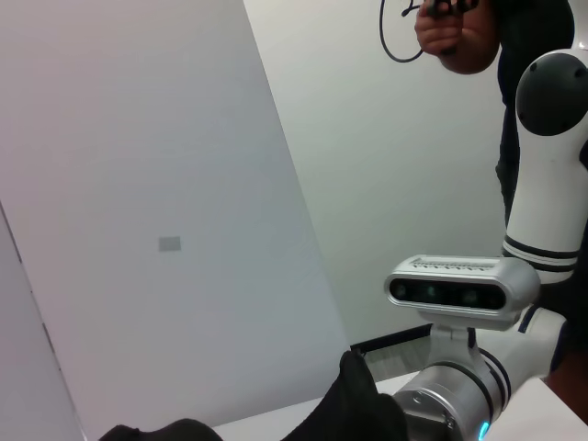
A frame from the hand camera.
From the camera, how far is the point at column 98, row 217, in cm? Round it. The point at column 98, row 217 sits about 79 cm away.
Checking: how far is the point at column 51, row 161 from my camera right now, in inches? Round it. It's about 31 in away.
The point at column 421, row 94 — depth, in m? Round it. It's about 2.20 m away.
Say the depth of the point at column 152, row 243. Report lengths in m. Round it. About 0.80 m from the camera.
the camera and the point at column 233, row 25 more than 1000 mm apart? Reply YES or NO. NO
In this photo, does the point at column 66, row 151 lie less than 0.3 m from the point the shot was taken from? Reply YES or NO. NO
